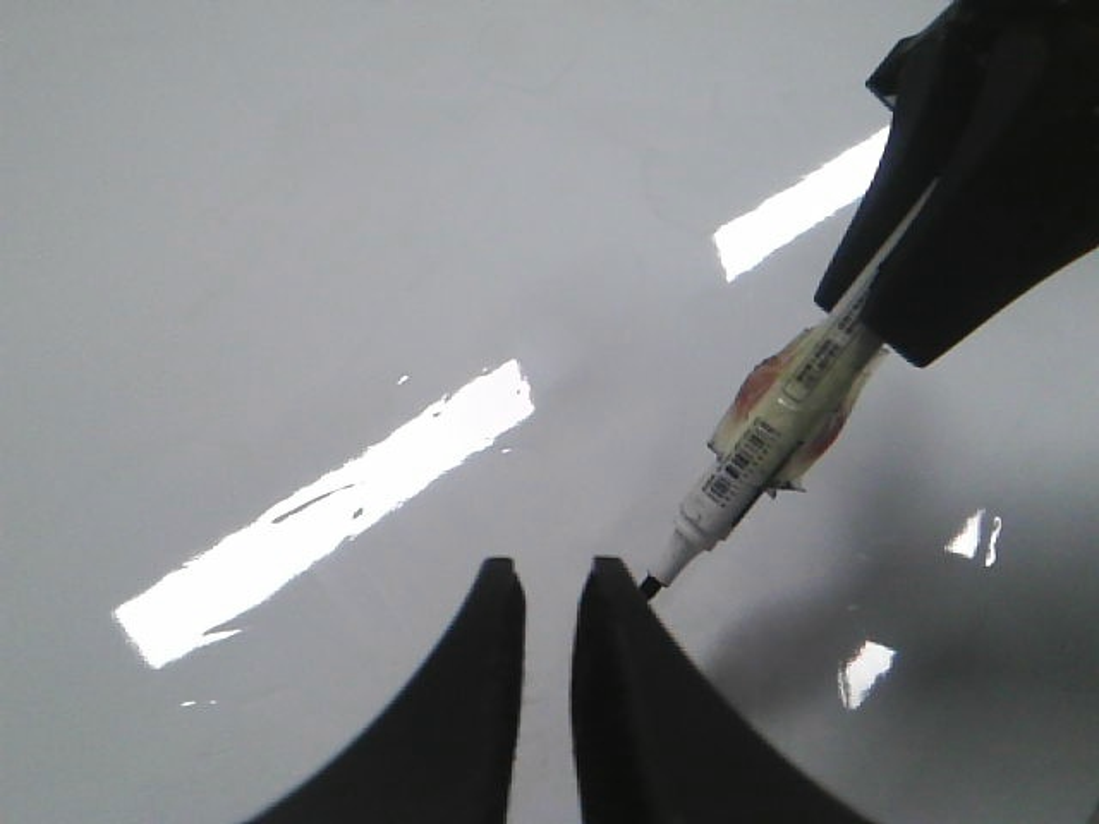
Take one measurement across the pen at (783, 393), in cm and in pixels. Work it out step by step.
True span ≈ 2.6 cm
Endpoints: (752, 373), (839, 431)
Span in the image = √((839 − 752)² + (431 − 373)²) = 105 px
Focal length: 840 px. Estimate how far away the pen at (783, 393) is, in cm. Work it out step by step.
Depth = focal length × true span ÷ span in the image = 840 × 2.6 ÷ 105 = 20.8 cm
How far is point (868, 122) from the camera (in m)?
0.462
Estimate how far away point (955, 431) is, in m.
0.340
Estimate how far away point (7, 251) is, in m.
0.300
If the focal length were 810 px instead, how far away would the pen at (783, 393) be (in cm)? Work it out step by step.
Depth = focal length × true span ÷ span in the image = 810 × 2.6 ÷ 105 = 20.1 cm
